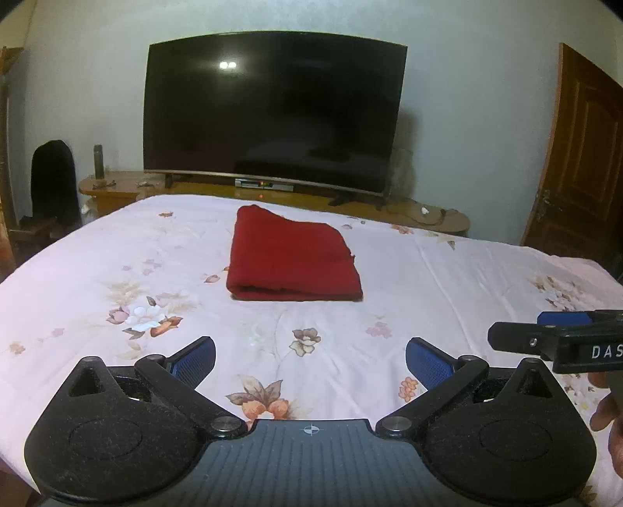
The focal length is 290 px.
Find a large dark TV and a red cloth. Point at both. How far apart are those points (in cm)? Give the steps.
Large dark TV: pixel (267, 106), depth ≈ 106.6 cm
Red cloth: pixel (282, 259), depth ≈ 45.9 cm
Gap across the image ≈ 67.2 cm
Depth gap = 106.6 - 45.9 = 60.7 cm
Straight-line distance = sqrt(gap across the image^2 + depth gap^2) = sqrt(67.2^2 + 60.7^2) = 90.6 cm
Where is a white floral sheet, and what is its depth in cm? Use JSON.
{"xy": [132, 286], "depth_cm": 41.1}
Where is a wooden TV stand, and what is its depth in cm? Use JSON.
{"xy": [111, 197], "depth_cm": 119.6}
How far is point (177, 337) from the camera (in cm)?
33.8
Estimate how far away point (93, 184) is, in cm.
125.4
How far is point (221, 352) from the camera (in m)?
0.332
